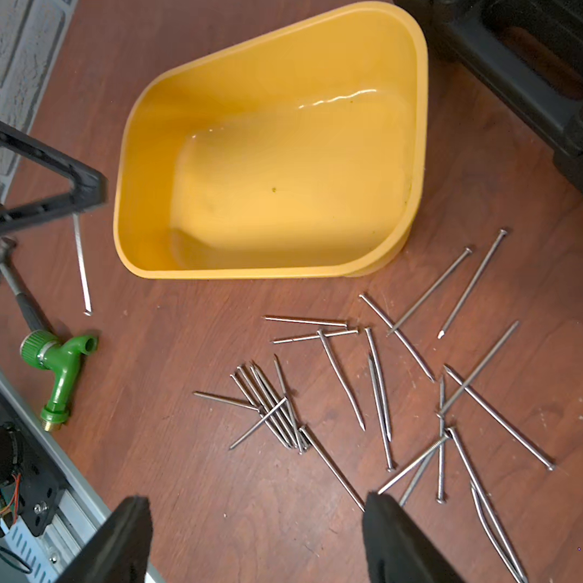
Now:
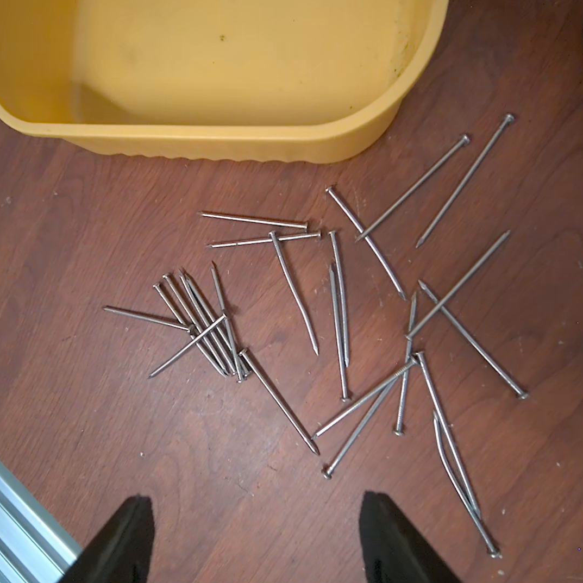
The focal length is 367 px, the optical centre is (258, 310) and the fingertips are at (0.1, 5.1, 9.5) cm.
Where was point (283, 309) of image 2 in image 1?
[333, 392]
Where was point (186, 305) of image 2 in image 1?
[256, 390]
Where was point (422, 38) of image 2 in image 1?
[412, 183]
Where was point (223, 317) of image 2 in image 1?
[285, 399]
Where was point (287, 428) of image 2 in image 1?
[343, 495]
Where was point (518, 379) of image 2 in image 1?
[546, 451]
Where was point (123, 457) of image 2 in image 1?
[210, 518]
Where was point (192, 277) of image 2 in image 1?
[259, 367]
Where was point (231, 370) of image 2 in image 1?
[294, 444]
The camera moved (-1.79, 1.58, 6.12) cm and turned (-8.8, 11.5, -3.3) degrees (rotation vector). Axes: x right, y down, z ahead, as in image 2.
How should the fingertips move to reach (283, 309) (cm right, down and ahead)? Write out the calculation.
Same point in image 1: (333, 392)
Lens distortion: small
With the camera's turn undone = (333, 392) rotated by (8.8, -11.5, 3.3) degrees = (254, 335)
Parallax in x = 254 - 283 = -29 px
Pixels from centre = 254 - 258 = -4 px
Depth = (focal length · move right - pixels from centre · move ahead) / parallax = (367 · (-1.79) - (-4) · 6.12) / (-29) = (-656.93 - (-24.48)) / (-29) = -632.45 / (-29) = 21.8 cm
Right of the camera = (x - centre x) · depth / focal length = (283 - 258) · 21.8 / 367 = 1.5 cm
Down from the camera = (y - centre y) · depth / focal length = (309 - 310) · 21.8 / 367 = -0.1 cm
From the fingertips = (right, down, depth) - fingertips = (1.5, -0.1, 21.8) - (0.1, 5.1, 9.5) = (1.4, -5.2, 12.3) cm
Between the fingers? no
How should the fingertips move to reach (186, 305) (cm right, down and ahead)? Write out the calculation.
Same point in image 1: (256, 390)
Lens distortion: small, but non-square pixels can throw off triangulation
Depth by eye ≈ 23.8 cm
Right of the camera = (x - centre x) · depth / focal length = (186 - 258) · 23.8 / 367 = -4.7 cm
Down from the camera = (y - centre y) · depth / focal length = (305 - 310) · 23.8 / 367 = -0.3 cm
From the fingertips = (right, down, depth) - fingertips = (-4.7, -0.3, 23.8) - (0.1, 5.1, 9.5) = (-4.8, -5.4, 14.3) cm
Between the fingers? no
